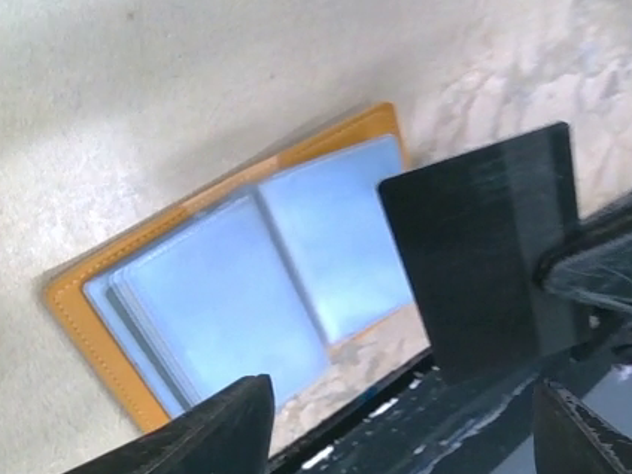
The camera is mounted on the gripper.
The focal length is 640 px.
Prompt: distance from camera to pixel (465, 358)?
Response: 7.9 in

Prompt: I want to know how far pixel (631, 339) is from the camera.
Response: 18.8 in

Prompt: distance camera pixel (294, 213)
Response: 10.9 in

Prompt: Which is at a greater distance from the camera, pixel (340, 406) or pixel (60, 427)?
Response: pixel (340, 406)

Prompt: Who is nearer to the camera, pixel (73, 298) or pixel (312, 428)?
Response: pixel (73, 298)

